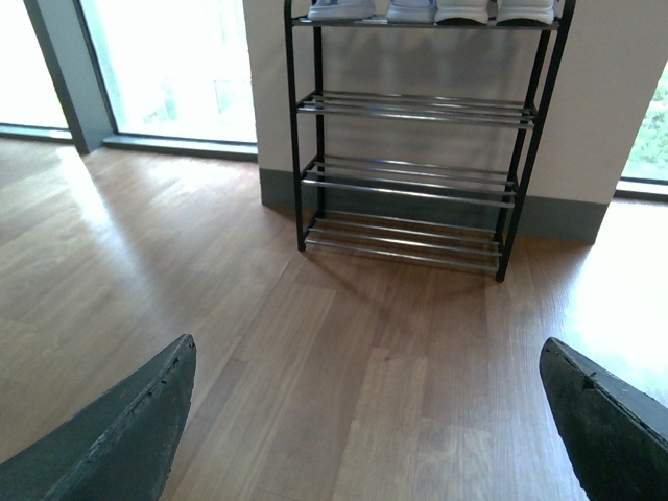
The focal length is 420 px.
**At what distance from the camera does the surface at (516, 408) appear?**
~68.5 cm

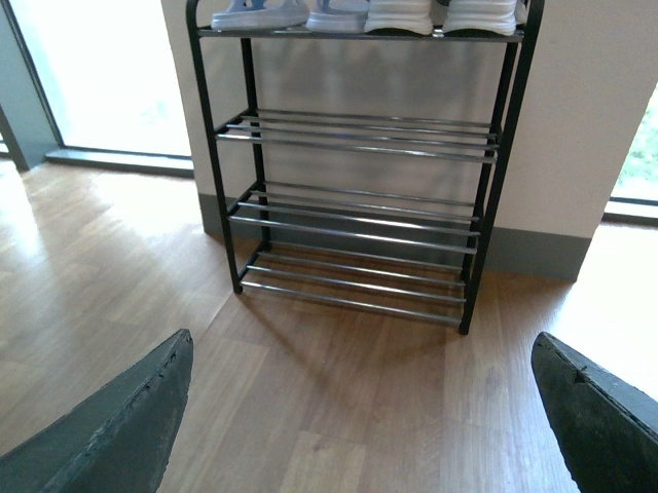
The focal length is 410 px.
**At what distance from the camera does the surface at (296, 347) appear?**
~80.1 cm

